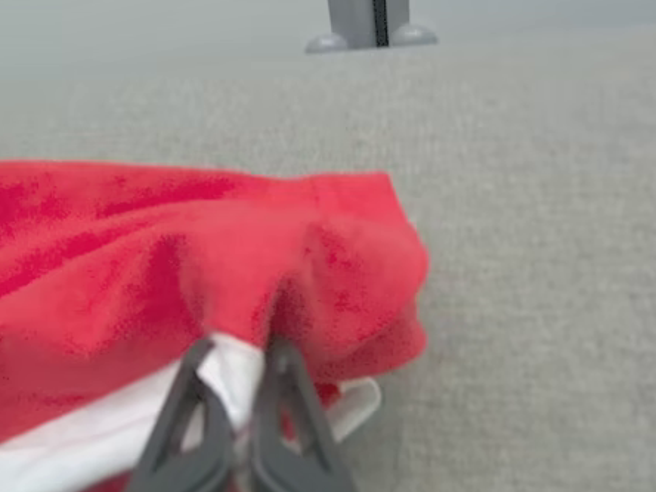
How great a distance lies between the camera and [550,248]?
20.0 cm

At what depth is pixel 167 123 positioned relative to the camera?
0.965ft

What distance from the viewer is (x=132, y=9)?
625 millimetres

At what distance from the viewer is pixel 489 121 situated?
0.853 feet

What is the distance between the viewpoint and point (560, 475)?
146mm

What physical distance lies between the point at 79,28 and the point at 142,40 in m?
0.059

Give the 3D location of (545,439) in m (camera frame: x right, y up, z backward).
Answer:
(0.045, -0.041, -0.153)

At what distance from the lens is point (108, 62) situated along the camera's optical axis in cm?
65.7

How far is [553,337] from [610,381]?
0.055 feet

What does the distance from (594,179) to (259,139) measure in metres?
0.115

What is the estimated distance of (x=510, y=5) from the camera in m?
0.592

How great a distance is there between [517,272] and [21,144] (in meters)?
0.213

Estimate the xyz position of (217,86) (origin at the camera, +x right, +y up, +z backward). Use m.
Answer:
(-0.048, 0.069, -0.319)

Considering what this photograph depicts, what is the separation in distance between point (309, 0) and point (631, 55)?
0.361 meters

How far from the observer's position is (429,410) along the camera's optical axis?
0.162m

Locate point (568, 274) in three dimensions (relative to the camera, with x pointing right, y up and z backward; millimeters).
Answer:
(61, -7, -192)

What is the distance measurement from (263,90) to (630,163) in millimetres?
147

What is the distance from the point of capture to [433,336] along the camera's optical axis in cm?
17.9
